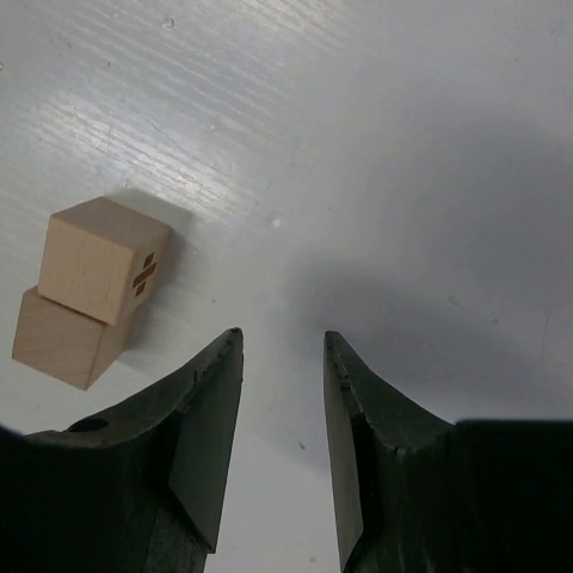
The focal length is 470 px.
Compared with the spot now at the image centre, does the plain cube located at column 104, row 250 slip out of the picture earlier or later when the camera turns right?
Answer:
earlier
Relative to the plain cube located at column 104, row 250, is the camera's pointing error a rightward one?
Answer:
yes
